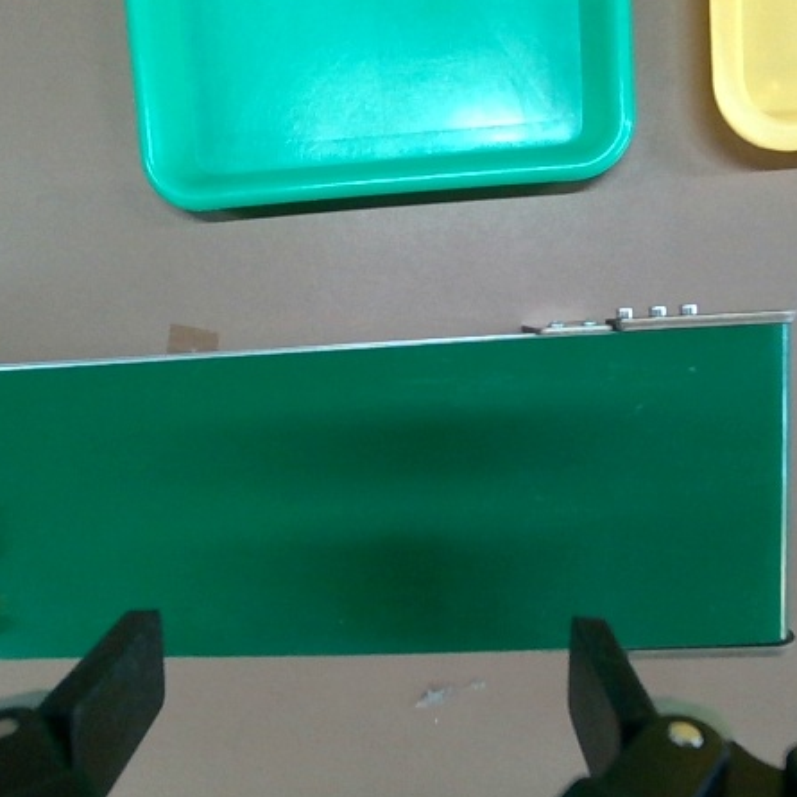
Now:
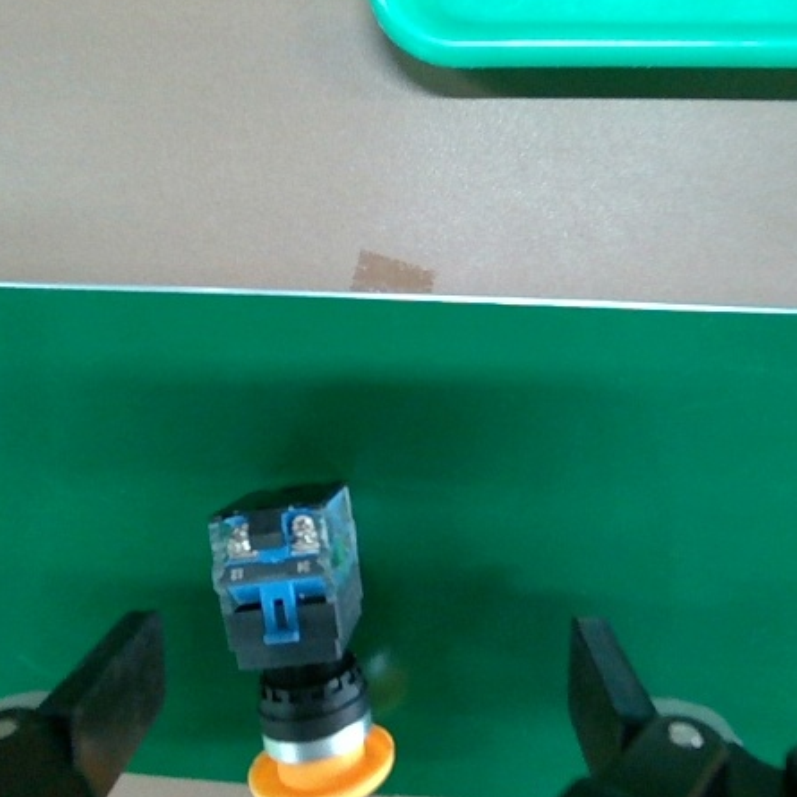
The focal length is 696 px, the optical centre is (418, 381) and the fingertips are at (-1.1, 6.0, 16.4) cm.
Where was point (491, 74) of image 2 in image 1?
[229, 210]
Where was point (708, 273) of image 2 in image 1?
[392, 317]
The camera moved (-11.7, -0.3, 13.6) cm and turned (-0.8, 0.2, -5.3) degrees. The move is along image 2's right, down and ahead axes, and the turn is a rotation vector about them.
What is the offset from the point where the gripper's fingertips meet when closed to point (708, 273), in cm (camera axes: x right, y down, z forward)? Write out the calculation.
Same point in image 1: (392, 317)
Lens distortion: small
Without the rotation = (392, 317) rotated by (0.8, -0.2, 5.3) degrees = (396, 305)
Shift in x = 396 - 708 = -312 px
Pixels from centre = 396 - 418 = -22 px
Depth = (focal length * move right - pixels from centre * move ahead) / shift = (696 * (-11.7) - (-22) * 13.6) / (-312) = (-8143.2 - (-299.2)) / (-312) = -7844 / (-312) = 25.1 cm
Right of the camera = (x - centre x) * depth / focal length = (708 - 418) * 25.1 / 696 = 10.5 cm
Down from the camera = (y - centre y) * depth / focal length = (273 - 381) * 25.1 / 696 = -3.9 cm
From the fingertips = (right, down, depth) - fingertips = (10.5, -3.9, 25.1) - (-1.1, 6.0, 16.4) = (11.6, -9.9, 8.7) cm
Between the fingers? no
